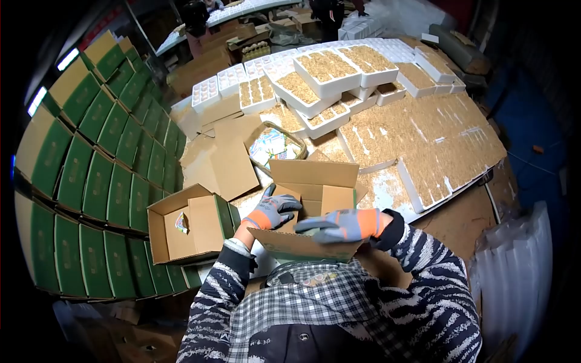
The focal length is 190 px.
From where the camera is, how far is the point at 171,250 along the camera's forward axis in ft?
1.59

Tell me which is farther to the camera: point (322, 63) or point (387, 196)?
point (387, 196)

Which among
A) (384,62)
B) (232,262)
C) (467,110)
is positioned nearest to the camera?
(232,262)

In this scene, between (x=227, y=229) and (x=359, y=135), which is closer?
(x=227, y=229)

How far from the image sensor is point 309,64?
2.019ft

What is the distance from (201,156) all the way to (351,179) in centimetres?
66.8

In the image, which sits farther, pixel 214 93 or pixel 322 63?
pixel 214 93

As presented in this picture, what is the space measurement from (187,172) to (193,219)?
0.39 m

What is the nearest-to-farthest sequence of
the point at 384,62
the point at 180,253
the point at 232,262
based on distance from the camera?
the point at 232,262 → the point at 180,253 → the point at 384,62

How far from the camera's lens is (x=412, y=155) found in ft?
2.18

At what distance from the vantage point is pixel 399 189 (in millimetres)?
692

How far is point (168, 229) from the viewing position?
52.2 cm

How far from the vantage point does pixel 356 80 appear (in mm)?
595

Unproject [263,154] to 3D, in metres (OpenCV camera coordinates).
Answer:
(-0.145, -0.100, 0.752)

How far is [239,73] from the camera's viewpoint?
0.98 metres

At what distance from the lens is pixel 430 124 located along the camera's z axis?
2.329 ft

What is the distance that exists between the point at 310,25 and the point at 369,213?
256.9cm

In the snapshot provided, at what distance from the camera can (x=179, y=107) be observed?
1.02 metres

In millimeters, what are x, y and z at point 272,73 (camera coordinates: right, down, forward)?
(-136, -553, 854)

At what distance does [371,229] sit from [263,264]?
18.65 inches

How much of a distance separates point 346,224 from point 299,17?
2.62 meters

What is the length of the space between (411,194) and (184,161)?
104.6 centimetres

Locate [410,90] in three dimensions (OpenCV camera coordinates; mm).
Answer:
(581, -459, 755)
